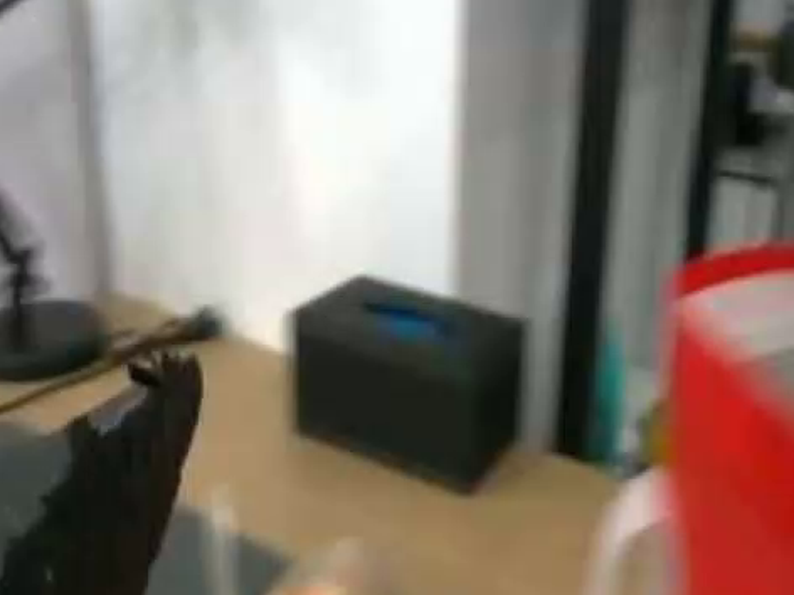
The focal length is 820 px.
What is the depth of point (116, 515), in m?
0.098
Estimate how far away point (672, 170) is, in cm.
136.1
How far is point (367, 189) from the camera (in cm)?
86.6
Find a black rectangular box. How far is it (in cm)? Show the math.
Location: (406, 373)
Endpoints: (295, 348), (516, 413)
Apparent size = sqrt((516 - 295)^2 + (413 - 348)^2) = 230 px
Physical size: about 21.5 cm
Distance from the camera = focal length * physical size / apparent size = 820 * 21.5 / 230 = 76.7 cm
